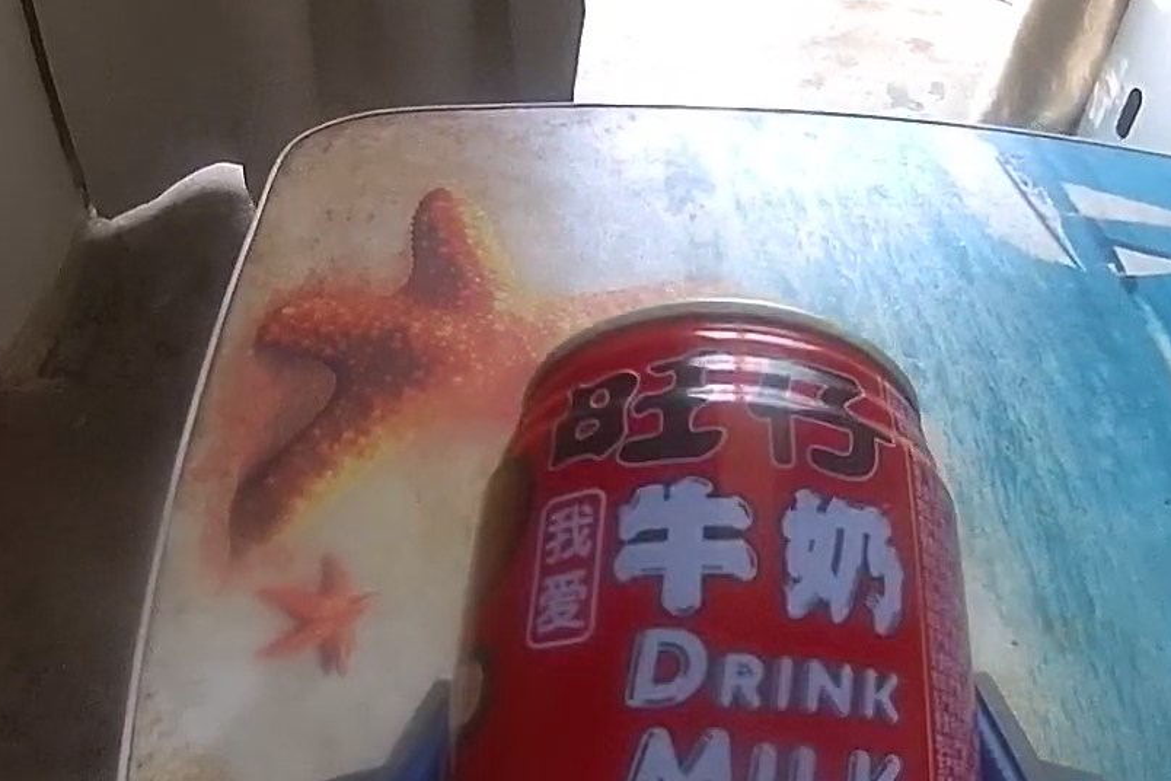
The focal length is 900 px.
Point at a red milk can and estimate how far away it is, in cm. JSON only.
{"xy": [711, 742], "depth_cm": 8.0}
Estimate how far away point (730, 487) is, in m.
0.095
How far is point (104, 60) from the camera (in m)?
0.777
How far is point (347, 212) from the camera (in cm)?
29.4
